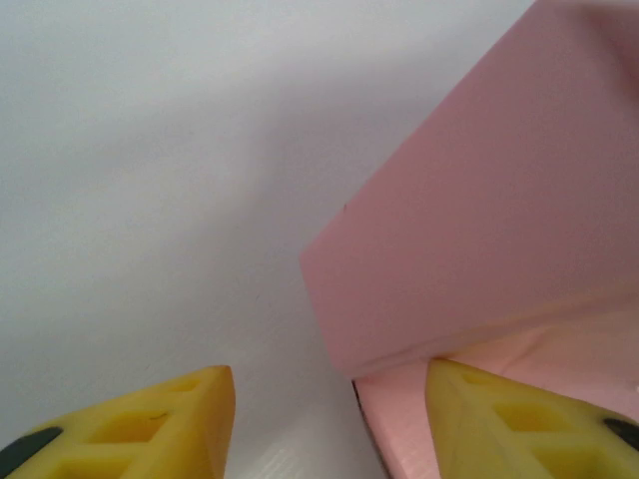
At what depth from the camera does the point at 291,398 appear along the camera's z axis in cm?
14.8

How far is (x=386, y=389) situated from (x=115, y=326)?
10.5cm

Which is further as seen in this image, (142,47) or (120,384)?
(142,47)

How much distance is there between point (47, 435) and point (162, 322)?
0.269 ft

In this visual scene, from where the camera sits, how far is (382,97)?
0.219 metres

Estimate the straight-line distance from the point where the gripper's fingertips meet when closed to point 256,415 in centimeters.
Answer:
6.3

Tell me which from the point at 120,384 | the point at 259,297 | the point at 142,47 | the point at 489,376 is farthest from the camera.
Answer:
the point at 142,47

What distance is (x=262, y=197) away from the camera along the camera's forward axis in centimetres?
17.5

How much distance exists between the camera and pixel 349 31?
9.09 inches

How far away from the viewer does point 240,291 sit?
0.157 m

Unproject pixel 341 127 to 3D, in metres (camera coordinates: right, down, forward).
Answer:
(0.013, -0.058, 0.203)

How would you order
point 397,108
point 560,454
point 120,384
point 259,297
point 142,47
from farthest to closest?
1. point 397,108
2. point 142,47
3. point 259,297
4. point 120,384
5. point 560,454

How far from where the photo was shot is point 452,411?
0.074 m

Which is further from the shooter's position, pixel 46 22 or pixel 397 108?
pixel 397 108

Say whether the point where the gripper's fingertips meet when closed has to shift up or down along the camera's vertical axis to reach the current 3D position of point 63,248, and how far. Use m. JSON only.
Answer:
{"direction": "up", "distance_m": 0.031}

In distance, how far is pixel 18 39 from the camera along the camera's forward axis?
0.546ft

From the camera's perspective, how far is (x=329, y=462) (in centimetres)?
14.4

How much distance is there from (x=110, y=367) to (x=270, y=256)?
2.79 inches

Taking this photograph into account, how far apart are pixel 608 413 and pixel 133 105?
0.623ft

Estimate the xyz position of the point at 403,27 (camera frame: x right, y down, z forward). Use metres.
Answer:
(0.056, -0.135, 0.247)

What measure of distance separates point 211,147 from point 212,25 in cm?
7.4

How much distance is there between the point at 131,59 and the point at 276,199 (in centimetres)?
9.4

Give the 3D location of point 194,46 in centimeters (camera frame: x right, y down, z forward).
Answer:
(-6.1, -9.6, 19.3)

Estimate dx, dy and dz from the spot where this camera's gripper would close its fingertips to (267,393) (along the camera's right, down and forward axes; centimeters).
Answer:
(-2.0, 2.3, 5.3)

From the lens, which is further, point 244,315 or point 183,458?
point 244,315

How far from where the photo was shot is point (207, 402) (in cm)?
7.6

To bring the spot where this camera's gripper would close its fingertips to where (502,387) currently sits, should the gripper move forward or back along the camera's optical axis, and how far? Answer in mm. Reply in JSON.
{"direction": "back", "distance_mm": 19}
